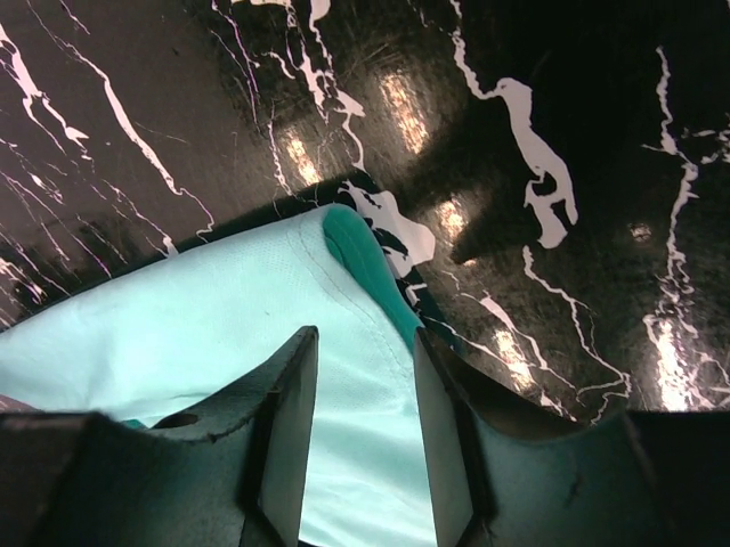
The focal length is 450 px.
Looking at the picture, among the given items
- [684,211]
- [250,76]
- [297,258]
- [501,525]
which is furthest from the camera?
[297,258]

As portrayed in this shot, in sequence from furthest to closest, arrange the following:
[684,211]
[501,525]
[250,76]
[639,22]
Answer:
[250,76] > [684,211] > [639,22] > [501,525]

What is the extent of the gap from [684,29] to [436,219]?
7.7 centimetres

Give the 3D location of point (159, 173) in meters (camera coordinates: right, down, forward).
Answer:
(-0.088, -0.044, 0.186)

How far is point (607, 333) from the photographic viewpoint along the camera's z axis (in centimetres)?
14.9

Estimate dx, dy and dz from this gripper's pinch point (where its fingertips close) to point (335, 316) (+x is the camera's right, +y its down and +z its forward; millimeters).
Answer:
(-12, -4, 31)

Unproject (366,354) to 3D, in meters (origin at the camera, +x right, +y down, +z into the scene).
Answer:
(-0.001, 0.033, 0.191)

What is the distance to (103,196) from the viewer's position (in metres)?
0.213

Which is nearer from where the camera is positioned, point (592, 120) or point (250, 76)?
point (592, 120)

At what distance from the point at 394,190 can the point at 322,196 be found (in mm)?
28

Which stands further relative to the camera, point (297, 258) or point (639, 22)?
point (297, 258)

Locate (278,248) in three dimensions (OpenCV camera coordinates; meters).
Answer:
(-0.034, -0.011, 0.166)

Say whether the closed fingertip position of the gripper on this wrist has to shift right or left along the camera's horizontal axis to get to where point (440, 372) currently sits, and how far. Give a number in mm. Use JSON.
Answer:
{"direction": "right", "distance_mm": 18}

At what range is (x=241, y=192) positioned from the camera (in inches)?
6.86

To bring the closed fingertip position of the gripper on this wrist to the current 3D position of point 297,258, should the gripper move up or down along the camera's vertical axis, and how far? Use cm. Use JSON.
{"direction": "up", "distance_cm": 2.7}

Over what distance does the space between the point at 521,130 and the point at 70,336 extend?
1.141 feet

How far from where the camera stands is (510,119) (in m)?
0.117

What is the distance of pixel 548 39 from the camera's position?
0.102 metres

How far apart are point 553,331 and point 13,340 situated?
44.9 cm

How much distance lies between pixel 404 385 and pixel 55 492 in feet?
0.558

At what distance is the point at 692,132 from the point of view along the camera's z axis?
10.3 cm

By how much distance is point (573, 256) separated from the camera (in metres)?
0.135

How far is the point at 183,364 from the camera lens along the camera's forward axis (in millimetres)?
282

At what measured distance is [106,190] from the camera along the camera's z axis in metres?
0.209

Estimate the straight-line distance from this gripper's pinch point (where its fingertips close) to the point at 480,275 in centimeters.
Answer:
4.5

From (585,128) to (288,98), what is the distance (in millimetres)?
87
